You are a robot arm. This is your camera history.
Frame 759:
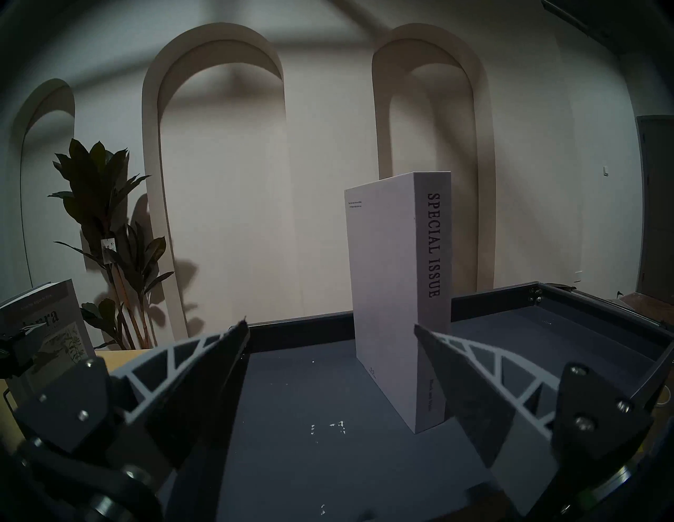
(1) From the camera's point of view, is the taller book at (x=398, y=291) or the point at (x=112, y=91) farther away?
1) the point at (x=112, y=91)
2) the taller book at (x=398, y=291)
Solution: 1
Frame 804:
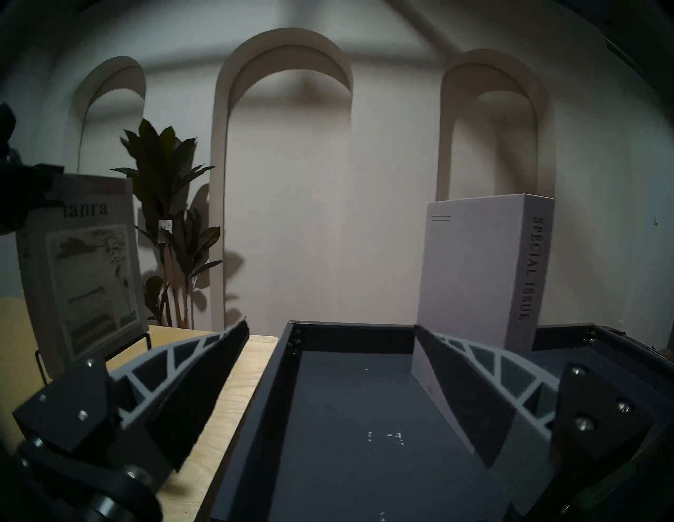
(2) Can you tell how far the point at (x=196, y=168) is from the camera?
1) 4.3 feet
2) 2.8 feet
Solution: 1
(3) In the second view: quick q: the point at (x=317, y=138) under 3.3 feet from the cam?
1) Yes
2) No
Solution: 2
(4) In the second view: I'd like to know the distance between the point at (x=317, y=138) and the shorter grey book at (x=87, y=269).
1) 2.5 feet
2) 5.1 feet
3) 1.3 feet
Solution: 2
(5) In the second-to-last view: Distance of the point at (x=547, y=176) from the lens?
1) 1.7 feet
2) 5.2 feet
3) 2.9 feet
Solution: 2
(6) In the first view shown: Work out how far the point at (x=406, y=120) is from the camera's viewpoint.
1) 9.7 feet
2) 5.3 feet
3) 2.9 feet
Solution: 2
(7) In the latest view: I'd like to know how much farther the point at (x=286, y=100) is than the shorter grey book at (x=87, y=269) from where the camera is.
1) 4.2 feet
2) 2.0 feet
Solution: 1
